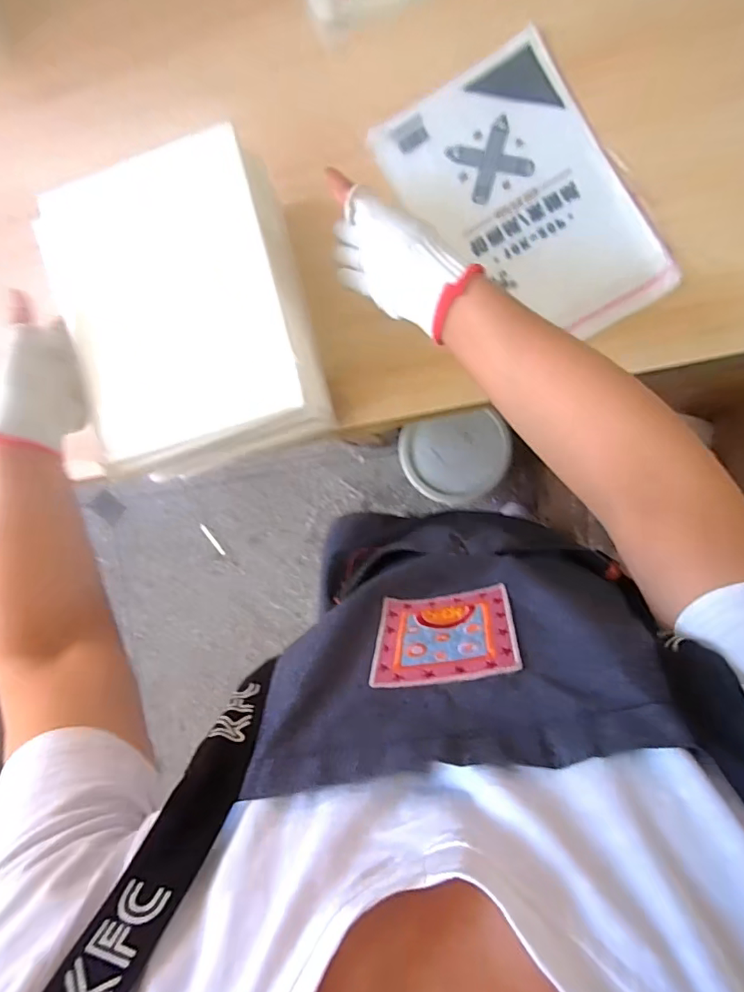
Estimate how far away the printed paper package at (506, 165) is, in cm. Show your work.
Edge pixels: (450, 81), (599, 333)
Physical span ≈ 31.4 cm
Span in the image = √((599 - 450)² + (333 - 81)²) = 293 px
Focal length ≈ 500 px
Distance = focal length · physical span / span in the image = 500 · 31.4 / 293 = 53.6 cm
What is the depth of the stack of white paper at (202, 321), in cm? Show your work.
Edge pixels: (137, 154), (231, 461)
Physical span ≈ 30.5 cm
Span in the image = √((231 - 137)² + (461 - 154)²) = 321 px
Distance = focal length · physical span / span in the image = 500 · 30.5 / 321 = 47.5 cm
